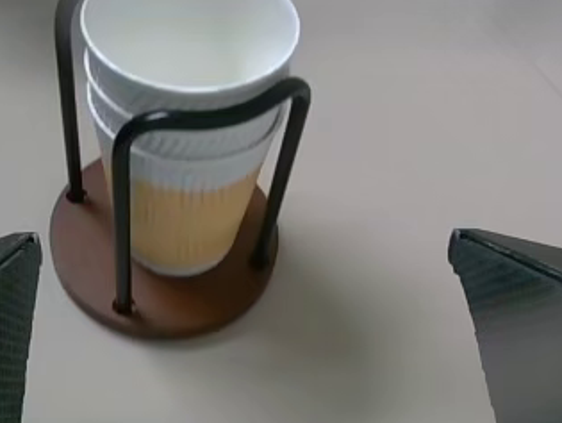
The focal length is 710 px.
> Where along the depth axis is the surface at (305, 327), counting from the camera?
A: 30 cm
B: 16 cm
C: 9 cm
A
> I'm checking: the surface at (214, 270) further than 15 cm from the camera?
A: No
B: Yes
B
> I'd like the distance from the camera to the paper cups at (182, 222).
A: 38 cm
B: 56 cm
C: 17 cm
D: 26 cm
D
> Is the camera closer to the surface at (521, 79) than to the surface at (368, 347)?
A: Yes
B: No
B
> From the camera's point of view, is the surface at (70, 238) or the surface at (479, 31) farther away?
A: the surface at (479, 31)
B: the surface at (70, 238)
A
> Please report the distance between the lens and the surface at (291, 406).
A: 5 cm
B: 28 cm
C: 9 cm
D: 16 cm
B
